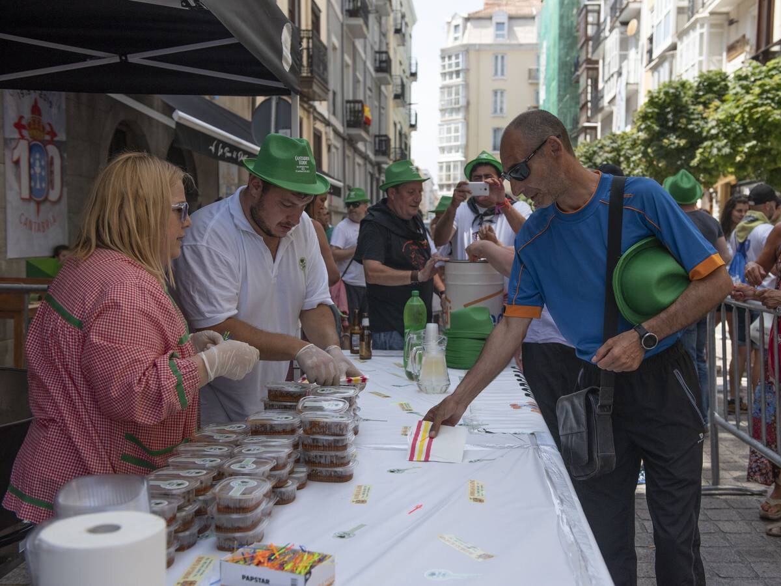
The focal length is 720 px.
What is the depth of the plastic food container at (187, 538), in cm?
157.9
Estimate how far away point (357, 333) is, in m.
4.33
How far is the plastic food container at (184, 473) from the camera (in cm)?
170.7
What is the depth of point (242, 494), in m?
1.62
